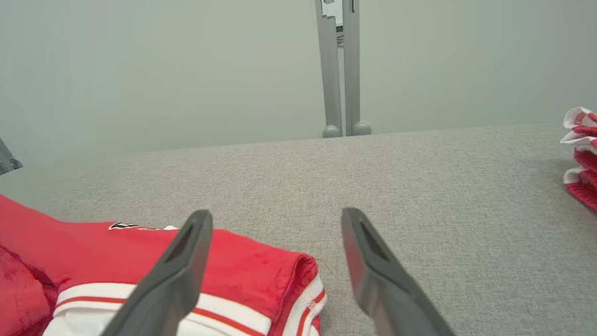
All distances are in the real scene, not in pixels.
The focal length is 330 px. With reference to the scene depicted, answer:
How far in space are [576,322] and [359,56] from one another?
592 millimetres

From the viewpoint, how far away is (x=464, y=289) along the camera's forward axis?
230mm

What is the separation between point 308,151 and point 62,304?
0.319 metres

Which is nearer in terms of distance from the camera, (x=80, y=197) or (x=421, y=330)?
(x=421, y=330)

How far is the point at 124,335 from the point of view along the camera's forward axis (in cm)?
5.8

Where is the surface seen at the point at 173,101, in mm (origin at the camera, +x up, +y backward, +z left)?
(161, -778, 304)

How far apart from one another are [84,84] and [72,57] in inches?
2.60

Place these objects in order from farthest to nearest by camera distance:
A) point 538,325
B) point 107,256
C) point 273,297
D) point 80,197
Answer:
point 80,197
point 107,256
point 538,325
point 273,297

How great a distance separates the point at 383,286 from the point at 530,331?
7.31 inches

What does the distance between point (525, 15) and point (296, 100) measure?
44.6 centimetres

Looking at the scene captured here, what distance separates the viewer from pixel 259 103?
2.515 feet

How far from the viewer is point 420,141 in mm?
429

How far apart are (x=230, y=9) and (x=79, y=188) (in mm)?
454

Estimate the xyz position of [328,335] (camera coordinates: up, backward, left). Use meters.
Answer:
(-0.111, -0.210, -0.020)

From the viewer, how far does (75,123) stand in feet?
2.738

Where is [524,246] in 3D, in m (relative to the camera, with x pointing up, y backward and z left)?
(-0.059, -0.256, -0.170)

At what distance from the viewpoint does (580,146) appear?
0.288m

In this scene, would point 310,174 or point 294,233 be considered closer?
point 294,233

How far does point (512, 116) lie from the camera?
737 millimetres

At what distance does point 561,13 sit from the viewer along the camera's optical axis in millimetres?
627

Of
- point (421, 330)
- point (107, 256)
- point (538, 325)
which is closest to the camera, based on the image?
point (421, 330)

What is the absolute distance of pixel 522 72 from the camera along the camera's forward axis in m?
0.688

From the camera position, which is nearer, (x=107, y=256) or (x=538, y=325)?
(x=538, y=325)
